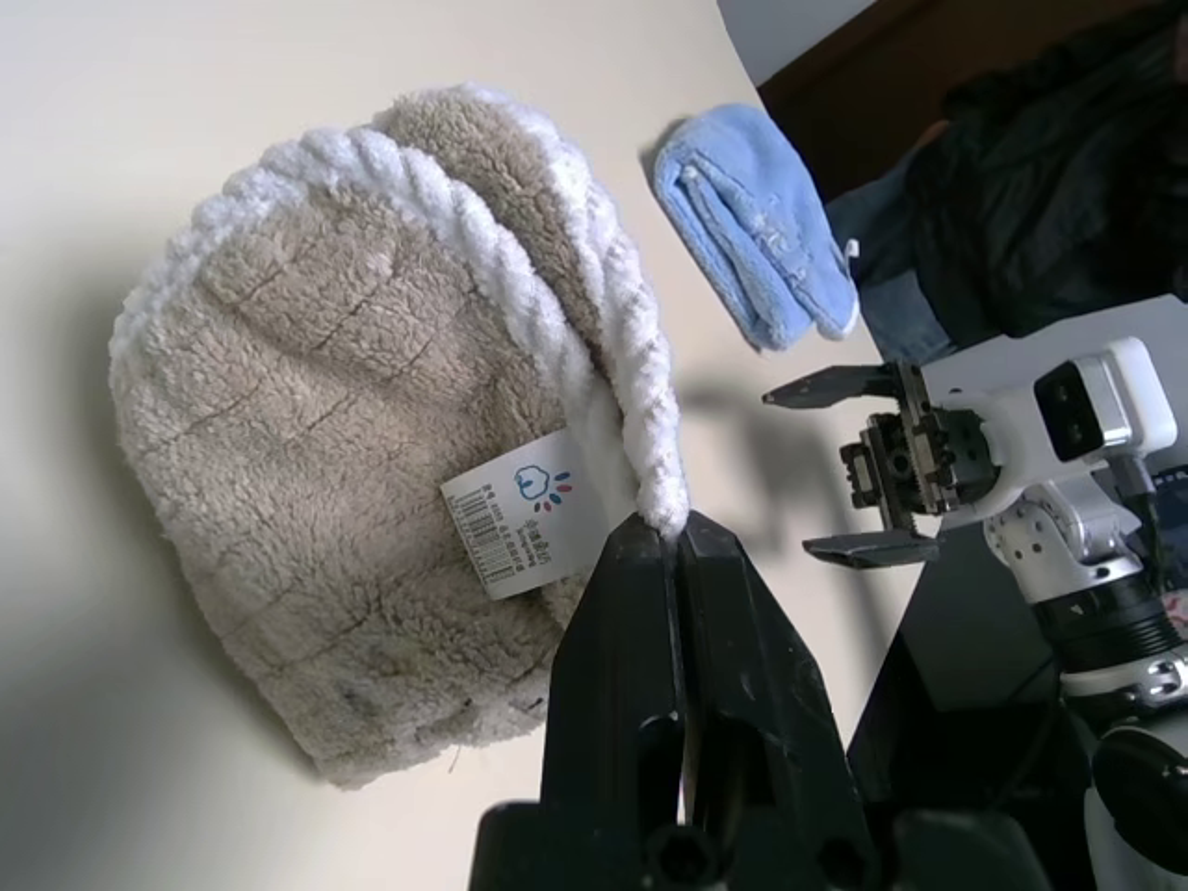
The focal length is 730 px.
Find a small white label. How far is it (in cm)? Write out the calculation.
Pixel: (522, 526)
Edge pixels: (504, 455), (558, 581)
Size in the image = √((558 − 504)² + (581 − 455)²) = 137 px
Actual size ≈ 2.4 cm
Distance = focal length × actual size / size in the image = 730 × 2.4 / 137 = 12.8 cm
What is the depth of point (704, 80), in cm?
62.9
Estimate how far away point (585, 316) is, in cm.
11.2
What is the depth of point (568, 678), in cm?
7.9
